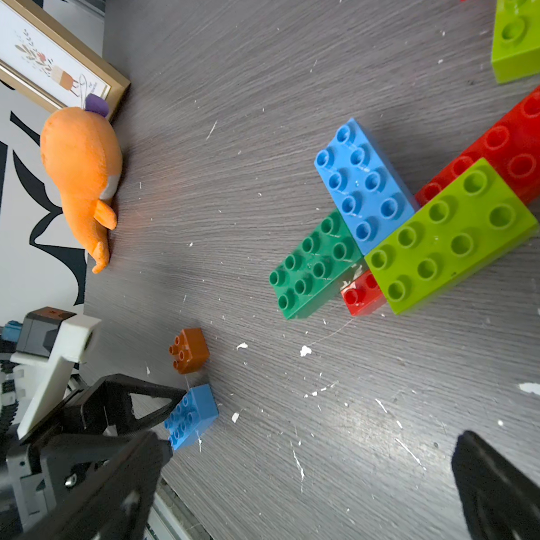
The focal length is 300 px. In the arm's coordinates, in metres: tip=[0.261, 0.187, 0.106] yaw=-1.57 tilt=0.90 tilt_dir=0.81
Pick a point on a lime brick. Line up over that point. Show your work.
Lime brick: at (476, 222)
Where the gripper would land: (432, 387)
Gap right in the image ≈ 0.035 m
Gap up in the image ≈ 0.072 m
Image right, in the arm's axes = (cos(yaw), sin(yaw)) = (cos(-1.57), sin(-1.57)) = (0.001, -1.000)
Image up, in the arm's axes = (-sin(yaw), cos(yaw)) = (1.000, 0.001)
Move = gap right × image right + gap up × image up = 0.035 × (0.001, -1.000) + 0.072 × (1.000, 0.001) = (0.072, -0.035) m
New position = tip + move = (0.261, 0.187) + (0.072, -0.035) = (0.333, 0.152) m
Length of the move = √(0.072² + (-0.035)²) = 0.080 m
Lined up before moving (within 0.02 m)? 0.080 ≥ 0.02, so no
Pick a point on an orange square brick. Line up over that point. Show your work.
Orange square brick: at (188, 349)
Where the gripper would land: (432, 387)
Gap right in the image ≈ -0.233 m
Gap up in the image ≈ 0.000 m
Image right, in the arm's axes = (cos(yaw), sin(yaw)) = (cos(-1.57), sin(-1.57)) = (0.001, -1.000)
Image up, in the arm's axes = (-sin(yaw), cos(yaw)) = (1.000, 0.001)
Move = gap right × image right + gap up × image up = -0.233 × (0.001, -1.000) + 0.000 × (1.000, 0.001) = (0.000, 0.233) m
New position = tip + move = (0.261, 0.187) + (0.000, 0.233) = (0.261, 0.420) m
Length of the move = √(0.000² + 0.233²) = 0.233 m
Lined up before moving (within 0.02 m)? 0.233 ≥ 0.02, so no
